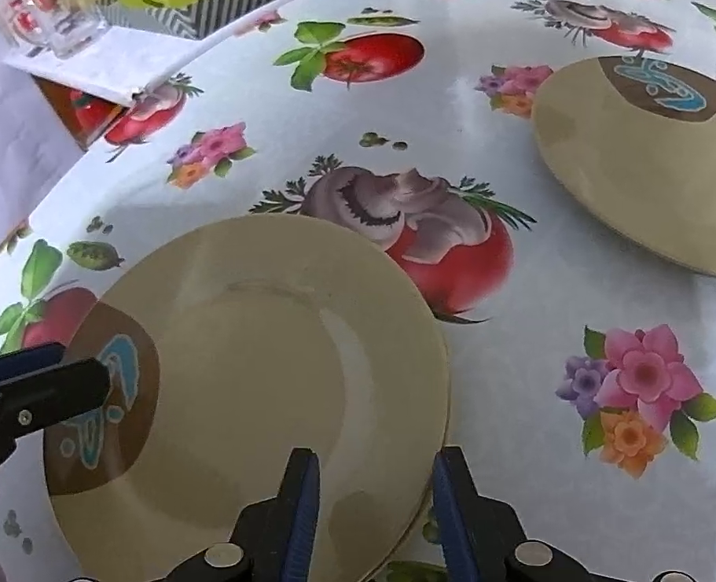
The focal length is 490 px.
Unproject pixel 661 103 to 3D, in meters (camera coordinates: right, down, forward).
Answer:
(0.156, -0.102, 0.203)

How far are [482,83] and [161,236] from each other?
19.0cm

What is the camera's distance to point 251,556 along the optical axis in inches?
2.95

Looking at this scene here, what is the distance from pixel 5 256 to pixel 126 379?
19.0 cm

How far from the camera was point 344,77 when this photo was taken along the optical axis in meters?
0.275

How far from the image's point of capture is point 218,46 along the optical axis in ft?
1.095

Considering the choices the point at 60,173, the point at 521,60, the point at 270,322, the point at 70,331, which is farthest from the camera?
the point at 60,173

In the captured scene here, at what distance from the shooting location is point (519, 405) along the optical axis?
0.147 meters

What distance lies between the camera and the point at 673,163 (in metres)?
0.184

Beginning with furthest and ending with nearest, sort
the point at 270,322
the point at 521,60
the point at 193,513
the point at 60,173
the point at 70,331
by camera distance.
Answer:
the point at 60,173 → the point at 521,60 → the point at 70,331 → the point at 270,322 → the point at 193,513

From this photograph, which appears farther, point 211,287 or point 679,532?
point 211,287

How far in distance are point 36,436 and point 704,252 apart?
290 millimetres

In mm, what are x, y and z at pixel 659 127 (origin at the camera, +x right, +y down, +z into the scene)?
(147, -85, 196)

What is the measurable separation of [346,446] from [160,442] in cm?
6.8

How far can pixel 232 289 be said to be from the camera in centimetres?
17.9

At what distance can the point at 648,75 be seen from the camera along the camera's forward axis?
208mm

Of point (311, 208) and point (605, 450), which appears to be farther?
point (311, 208)

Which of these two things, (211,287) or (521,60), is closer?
(211,287)

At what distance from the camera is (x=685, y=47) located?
9.90 inches

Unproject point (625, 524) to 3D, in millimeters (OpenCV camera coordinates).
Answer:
(81, 69, 117)

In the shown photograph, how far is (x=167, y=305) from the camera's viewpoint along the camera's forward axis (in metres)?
0.180

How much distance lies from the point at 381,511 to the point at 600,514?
0.221 feet

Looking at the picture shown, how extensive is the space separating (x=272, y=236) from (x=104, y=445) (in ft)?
0.326
